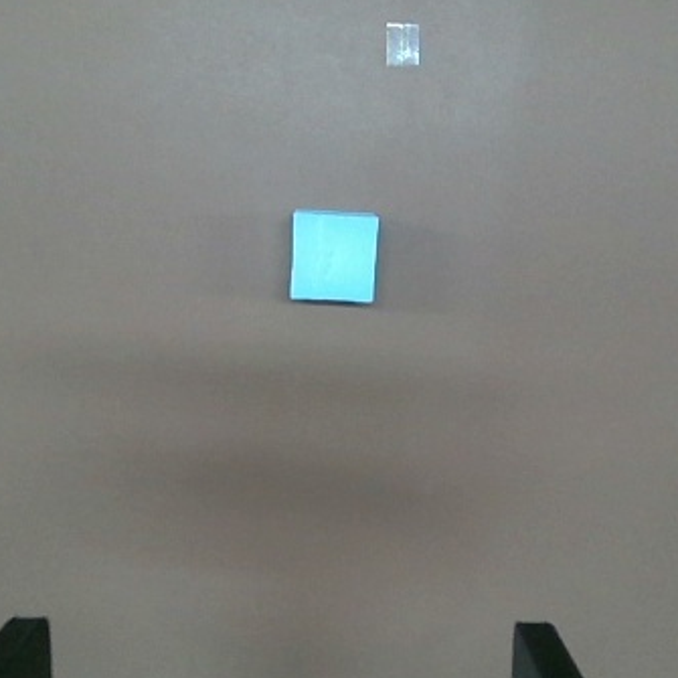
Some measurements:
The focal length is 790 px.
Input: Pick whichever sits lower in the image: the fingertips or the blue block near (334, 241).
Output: the fingertips
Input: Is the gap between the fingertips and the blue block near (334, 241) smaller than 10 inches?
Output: no
